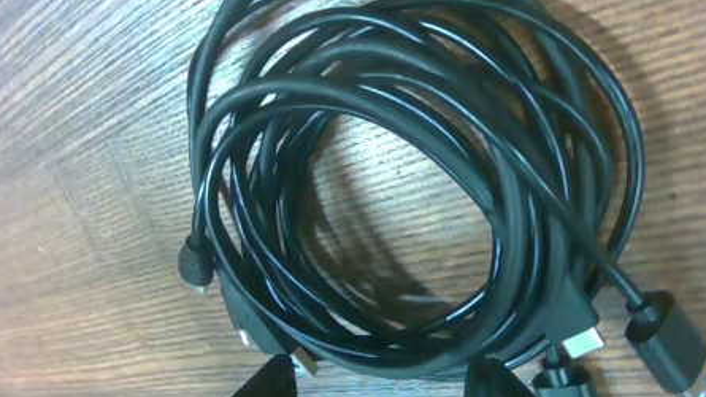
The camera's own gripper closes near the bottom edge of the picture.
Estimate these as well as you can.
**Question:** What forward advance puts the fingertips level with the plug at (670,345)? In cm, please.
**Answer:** 1.1cm

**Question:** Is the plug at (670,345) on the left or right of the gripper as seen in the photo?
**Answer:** right

